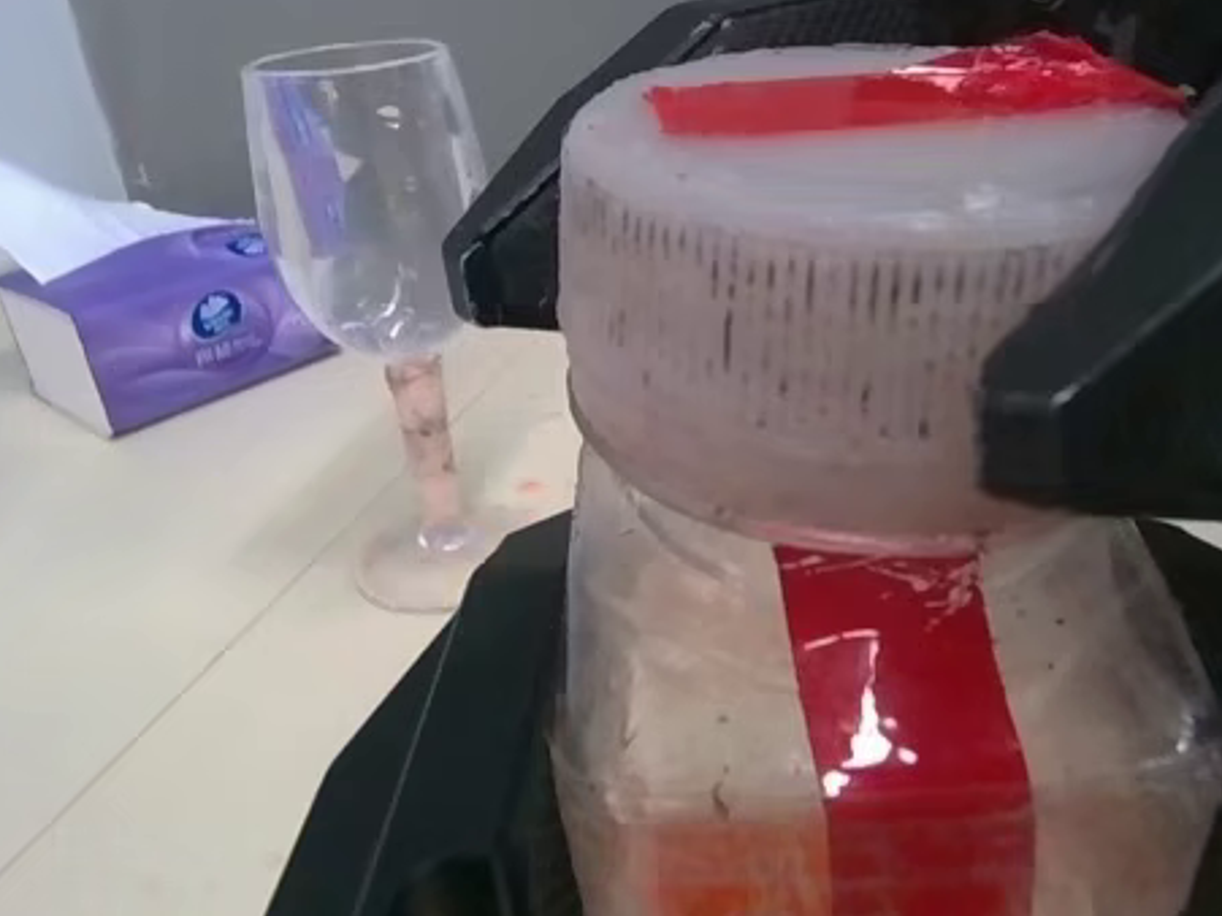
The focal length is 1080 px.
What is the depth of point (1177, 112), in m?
0.066
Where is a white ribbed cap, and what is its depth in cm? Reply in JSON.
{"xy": [784, 304], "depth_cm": 5.5}
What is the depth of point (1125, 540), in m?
0.069
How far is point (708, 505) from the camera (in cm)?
6.2
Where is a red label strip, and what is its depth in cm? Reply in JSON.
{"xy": [928, 800], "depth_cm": 5.7}
